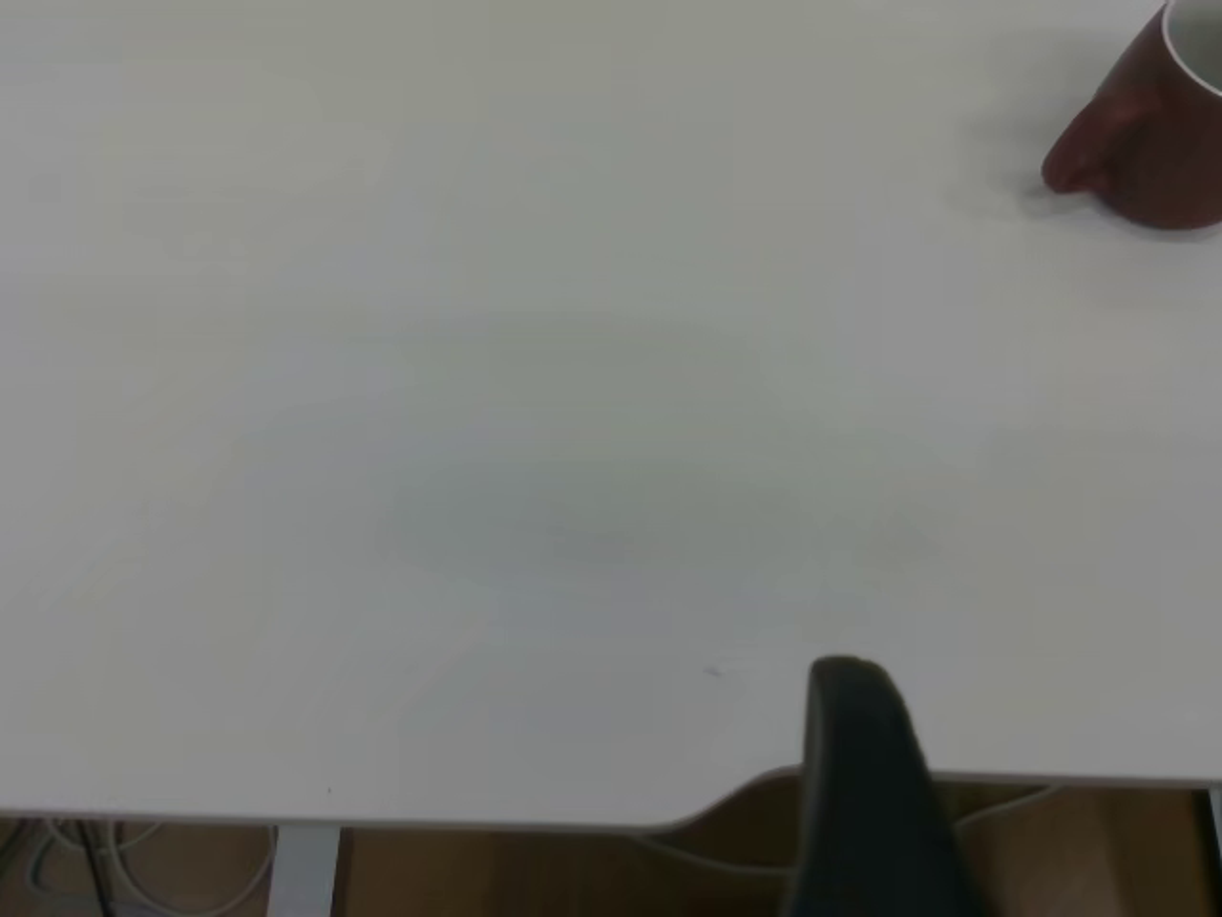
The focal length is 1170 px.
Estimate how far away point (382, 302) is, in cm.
54.8
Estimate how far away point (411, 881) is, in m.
1.150
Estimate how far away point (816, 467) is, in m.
0.526
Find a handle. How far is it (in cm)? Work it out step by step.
Location: (1075, 163)
Edge pixels: (1063, 192), (1130, 90)
Size in the image = sqrt((1130 - 1063)^2 + (192 - 90)^2) = 122 px
Physical size: about 5.7 cm
Depth = focal length * physical size / size in the image = 1170 * 5.7 / 122 = 54.7 cm
